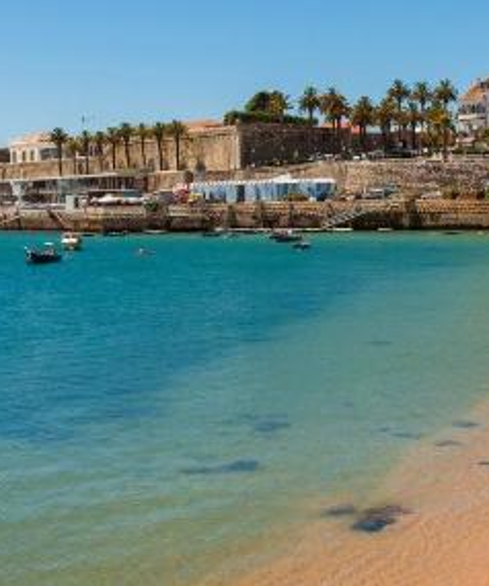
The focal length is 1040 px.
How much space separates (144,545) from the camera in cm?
1424

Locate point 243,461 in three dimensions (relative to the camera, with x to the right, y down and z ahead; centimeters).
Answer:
(-1, 301, 1852)

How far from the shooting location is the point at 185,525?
15.0m

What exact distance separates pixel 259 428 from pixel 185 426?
159 centimetres

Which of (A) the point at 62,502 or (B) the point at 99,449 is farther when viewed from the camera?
(B) the point at 99,449

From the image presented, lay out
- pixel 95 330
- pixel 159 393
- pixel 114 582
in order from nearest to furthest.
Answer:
pixel 114 582, pixel 159 393, pixel 95 330

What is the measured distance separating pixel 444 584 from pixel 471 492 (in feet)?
13.0

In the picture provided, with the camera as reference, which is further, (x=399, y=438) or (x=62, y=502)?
(x=399, y=438)

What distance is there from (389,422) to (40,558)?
9347 millimetres

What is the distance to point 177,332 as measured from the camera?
38292mm

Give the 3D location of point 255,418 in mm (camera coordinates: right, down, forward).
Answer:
(249, 2690, 22252)

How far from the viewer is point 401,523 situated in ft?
48.4

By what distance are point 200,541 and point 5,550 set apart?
2.65 metres

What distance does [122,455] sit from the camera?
1920cm

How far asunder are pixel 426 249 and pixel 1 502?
62.9 metres

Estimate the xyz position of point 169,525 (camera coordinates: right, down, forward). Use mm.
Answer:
(-1076, 3356, 15045)

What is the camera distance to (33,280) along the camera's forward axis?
66.9m

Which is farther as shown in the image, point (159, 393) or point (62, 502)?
point (159, 393)

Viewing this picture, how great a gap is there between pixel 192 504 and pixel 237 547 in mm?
2154

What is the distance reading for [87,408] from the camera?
2401 cm

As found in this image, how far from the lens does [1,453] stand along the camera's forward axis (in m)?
19.9

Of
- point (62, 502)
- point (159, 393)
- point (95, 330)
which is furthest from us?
point (95, 330)

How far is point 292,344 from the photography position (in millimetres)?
33812
